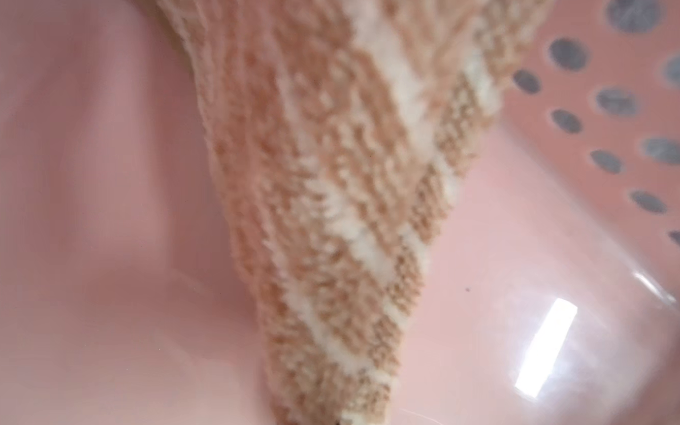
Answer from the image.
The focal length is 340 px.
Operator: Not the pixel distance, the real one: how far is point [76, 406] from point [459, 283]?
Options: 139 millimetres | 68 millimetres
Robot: 139 millimetres
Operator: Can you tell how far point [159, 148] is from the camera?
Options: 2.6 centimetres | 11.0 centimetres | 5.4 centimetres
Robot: 11.0 centimetres
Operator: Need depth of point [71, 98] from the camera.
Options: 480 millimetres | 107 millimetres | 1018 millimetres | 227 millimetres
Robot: 107 millimetres
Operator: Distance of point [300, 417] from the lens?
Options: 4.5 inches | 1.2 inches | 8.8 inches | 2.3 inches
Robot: 2.3 inches
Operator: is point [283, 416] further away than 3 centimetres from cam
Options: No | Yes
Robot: Yes
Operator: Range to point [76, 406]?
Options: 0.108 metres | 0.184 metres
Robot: 0.108 metres
